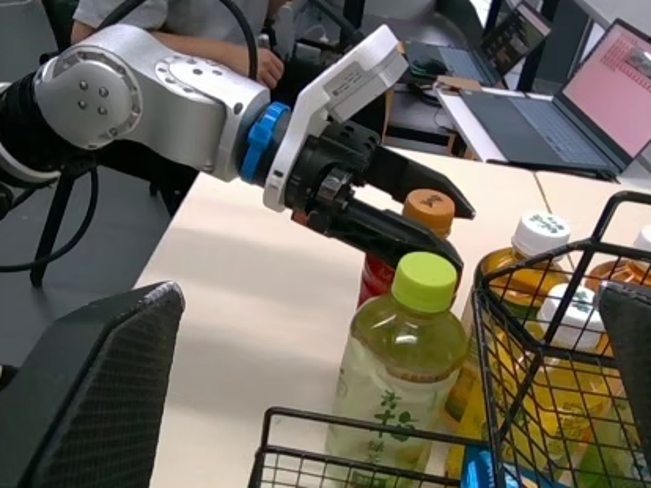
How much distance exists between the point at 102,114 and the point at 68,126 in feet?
0.09

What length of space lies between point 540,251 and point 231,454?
23.6cm

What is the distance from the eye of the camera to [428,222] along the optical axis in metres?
0.36

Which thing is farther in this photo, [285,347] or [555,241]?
[285,347]

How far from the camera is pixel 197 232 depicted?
0.59m

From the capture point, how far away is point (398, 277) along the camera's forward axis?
0.31 m

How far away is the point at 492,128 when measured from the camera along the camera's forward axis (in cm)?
112.6

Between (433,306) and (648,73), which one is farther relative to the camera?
(648,73)

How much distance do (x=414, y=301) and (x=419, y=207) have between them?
0.07 m

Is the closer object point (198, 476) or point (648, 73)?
point (198, 476)

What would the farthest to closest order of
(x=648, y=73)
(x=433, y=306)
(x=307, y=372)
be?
(x=648, y=73) > (x=307, y=372) > (x=433, y=306)

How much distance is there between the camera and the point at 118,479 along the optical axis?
7.4 cm

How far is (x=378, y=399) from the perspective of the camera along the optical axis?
32.7 centimetres

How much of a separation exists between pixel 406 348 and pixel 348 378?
43mm

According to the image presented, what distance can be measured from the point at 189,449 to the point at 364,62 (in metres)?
0.27

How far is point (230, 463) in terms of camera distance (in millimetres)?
400

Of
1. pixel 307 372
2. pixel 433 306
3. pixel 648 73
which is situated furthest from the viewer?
pixel 648 73

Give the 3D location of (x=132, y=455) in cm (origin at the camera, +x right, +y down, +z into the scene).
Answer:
(-2.5, 2.7, 7.9)

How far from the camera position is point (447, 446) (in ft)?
1.29

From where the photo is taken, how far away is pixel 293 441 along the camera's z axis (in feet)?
1.38

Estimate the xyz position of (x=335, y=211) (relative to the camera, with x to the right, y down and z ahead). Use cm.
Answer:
(0.6, -1.8, 34.8)

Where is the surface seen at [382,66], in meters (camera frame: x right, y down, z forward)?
(0.032, -0.097, 0.338)

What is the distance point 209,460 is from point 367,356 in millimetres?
148
